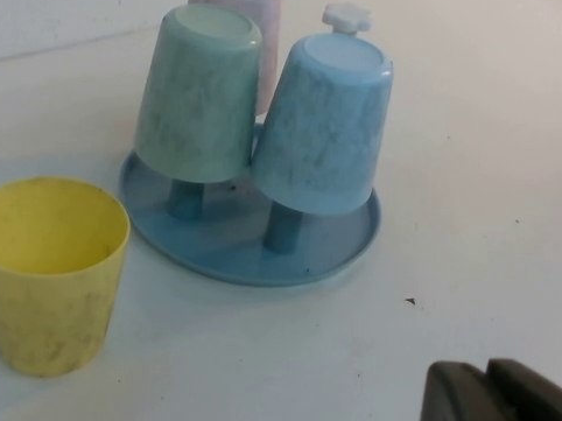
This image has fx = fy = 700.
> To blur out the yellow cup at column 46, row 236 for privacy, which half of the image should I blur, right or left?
left
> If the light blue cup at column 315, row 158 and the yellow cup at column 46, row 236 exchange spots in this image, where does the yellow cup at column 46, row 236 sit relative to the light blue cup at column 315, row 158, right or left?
right
